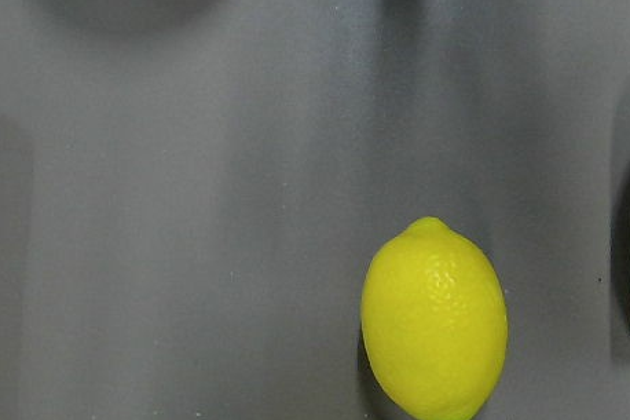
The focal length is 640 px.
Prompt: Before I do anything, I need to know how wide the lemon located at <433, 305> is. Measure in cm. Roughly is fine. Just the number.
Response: 7

